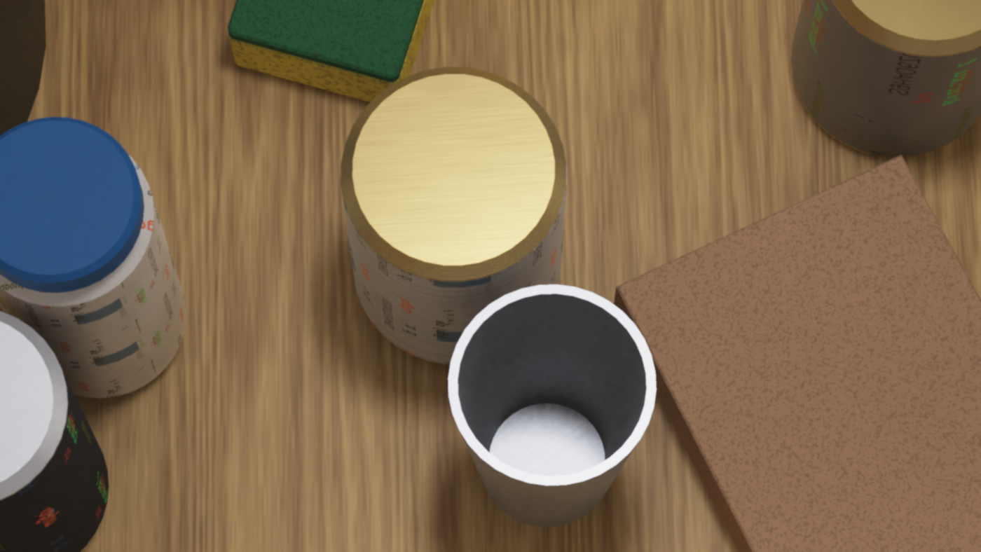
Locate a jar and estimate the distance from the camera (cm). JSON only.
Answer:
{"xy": [87, 256], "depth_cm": 100.2}

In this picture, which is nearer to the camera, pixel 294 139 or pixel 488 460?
pixel 488 460

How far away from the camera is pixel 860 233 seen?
1122 millimetres

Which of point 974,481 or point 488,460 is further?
point 974,481

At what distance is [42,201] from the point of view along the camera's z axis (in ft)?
3.31

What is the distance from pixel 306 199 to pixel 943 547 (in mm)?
259

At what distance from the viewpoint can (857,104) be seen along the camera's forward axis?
43.96 inches

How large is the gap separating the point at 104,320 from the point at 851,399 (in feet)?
0.85

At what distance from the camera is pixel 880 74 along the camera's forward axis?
1.08 m

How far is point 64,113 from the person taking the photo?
3.822 feet

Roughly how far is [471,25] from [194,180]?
0.12 metres

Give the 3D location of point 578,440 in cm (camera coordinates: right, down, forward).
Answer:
(3.1, 5.8, 112.4)

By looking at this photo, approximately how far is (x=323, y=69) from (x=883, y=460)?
0.796 feet

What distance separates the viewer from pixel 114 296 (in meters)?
1.03

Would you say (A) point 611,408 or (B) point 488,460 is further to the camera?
(A) point 611,408

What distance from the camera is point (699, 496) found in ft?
3.68

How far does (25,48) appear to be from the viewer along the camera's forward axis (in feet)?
3.70

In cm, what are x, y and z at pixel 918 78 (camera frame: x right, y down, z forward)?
(14.4, -6.6, 107.8)
